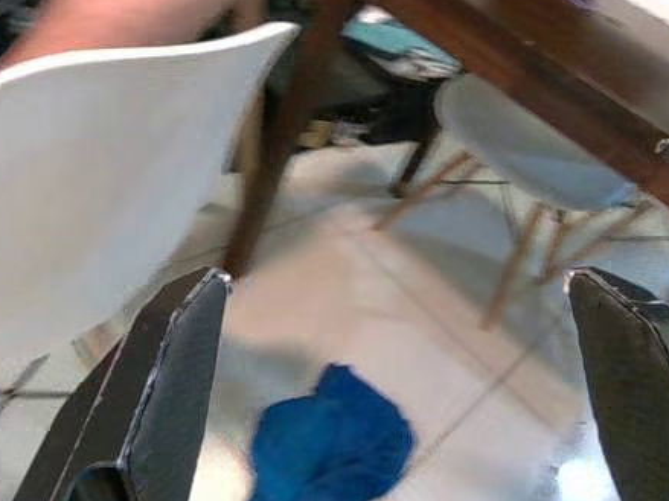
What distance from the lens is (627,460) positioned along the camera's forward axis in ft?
0.285

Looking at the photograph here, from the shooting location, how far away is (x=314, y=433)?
3.264 feet

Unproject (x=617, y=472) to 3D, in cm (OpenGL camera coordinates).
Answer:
(4.1, -3.2, -9.0)

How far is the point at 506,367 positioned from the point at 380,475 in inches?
17.07

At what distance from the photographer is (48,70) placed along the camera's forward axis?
0.302 m

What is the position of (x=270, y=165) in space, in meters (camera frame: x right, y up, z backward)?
(-0.114, 0.150, -1.084)

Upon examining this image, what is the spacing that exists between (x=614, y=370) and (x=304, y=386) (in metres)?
1.008

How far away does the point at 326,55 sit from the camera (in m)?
0.951

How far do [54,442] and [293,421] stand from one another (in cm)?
96.3

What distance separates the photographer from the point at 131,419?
7.4 centimetres

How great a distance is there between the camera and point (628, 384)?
0.287 feet

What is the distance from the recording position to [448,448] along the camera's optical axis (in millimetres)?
1110

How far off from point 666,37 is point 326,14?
0.693m

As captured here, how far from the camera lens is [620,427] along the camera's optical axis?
0.291ft

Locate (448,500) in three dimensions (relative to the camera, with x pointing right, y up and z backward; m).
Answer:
(0.187, -0.409, -1.039)

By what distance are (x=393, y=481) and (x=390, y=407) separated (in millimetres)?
128

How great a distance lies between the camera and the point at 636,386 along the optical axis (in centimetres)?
8.6
